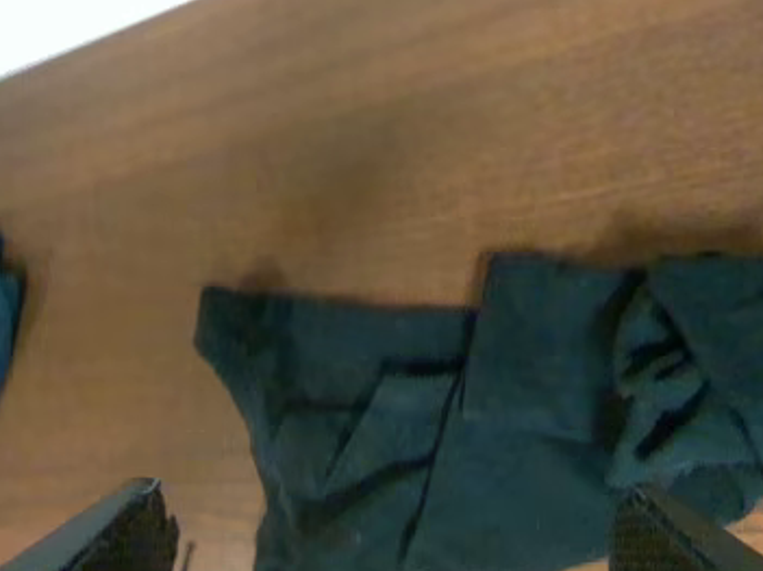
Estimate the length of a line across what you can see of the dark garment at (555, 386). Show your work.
Real size ≈ 15.6 cm
Endpoints: (527, 254), (593, 559)
Size in the image = √((593 − 527)² + (559 − 254)²) = 312 px
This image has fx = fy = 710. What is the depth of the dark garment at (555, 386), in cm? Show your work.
Distance = focal length × real size ÷ size in the image = 710 × 15.6 ÷ 312 = 35.5 cm
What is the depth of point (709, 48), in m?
0.383
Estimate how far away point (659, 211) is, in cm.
37.3
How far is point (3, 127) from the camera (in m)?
0.682
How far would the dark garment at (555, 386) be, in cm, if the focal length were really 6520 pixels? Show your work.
Distance = focal length × real size ÷ size in the image = 6520 × 15.6 ÷ 312 = 326.0 cm
